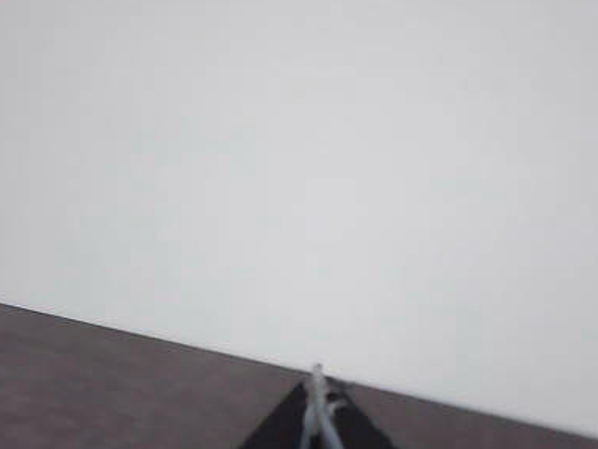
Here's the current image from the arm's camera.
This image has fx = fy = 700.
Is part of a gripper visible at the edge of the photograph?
Yes, it is.
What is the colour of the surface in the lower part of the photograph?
Dark greyish brown
The point at 7,298 and the point at 493,233: which is further from the camera?
the point at 7,298
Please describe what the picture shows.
The picture shows a plain, pale wall-like expanse above a dark surface, with the tip of a gripper visible at the bottom edge.
Tell me how far into the scene the point at 216,25 sits, measured from the camera.
approximately 30.4 inches
